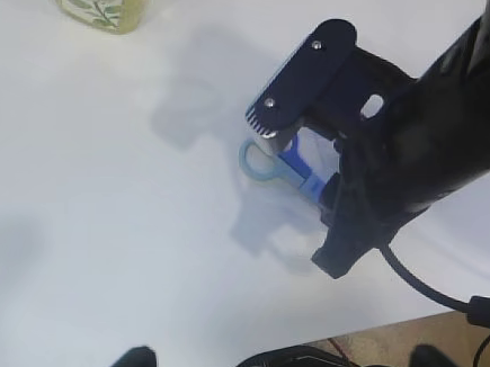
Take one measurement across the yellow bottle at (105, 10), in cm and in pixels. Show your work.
Physical size ≈ 5.5 cm
Edge pixels: (62, 10), (143, 10)
Size in pixels = 143 − 62 = 81 px
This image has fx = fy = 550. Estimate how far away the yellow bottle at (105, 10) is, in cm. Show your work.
Depth = focal length × physical size / size in pixels = 550 × 5.5 / 81 = 37.3 cm
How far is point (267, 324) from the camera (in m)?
0.402
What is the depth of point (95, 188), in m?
0.379
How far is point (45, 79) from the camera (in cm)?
37.9
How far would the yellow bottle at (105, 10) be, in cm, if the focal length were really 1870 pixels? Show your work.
Depth = focal length × physical size / size in pixels = 1870 × 5.5 / 81 = 127.0 cm
